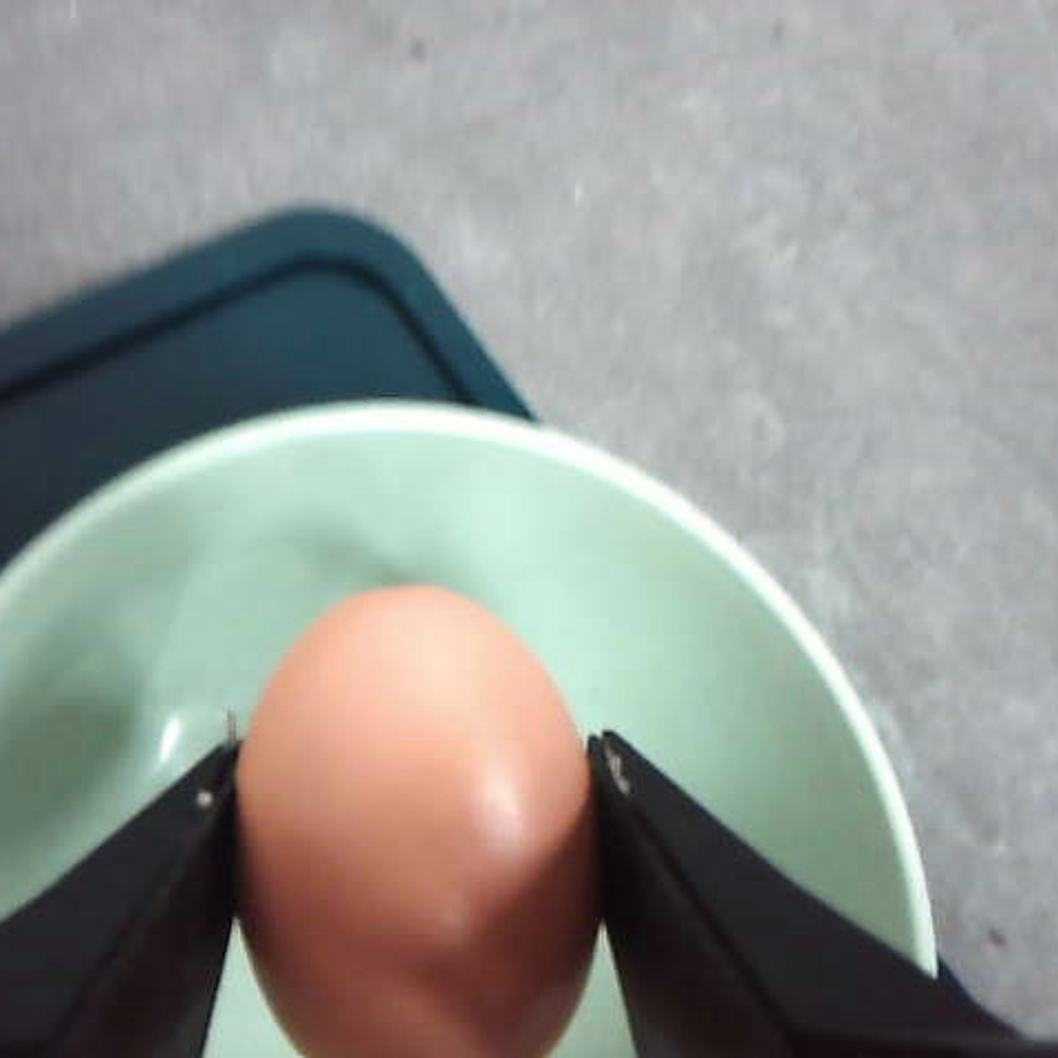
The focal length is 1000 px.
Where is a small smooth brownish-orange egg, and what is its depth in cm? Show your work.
Position in the image: (415, 810)
Opposite edges: (241, 822), (591, 822)
Size in the image = 591 - 241 = 350 px
Physical size ≈ 3.8 cm
Depth = focal length · physical size / size in the image = 1000 · 3.8 / 350 = 10.9 cm
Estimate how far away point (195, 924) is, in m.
0.099
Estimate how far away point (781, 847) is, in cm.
14.7
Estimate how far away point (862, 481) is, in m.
0.238
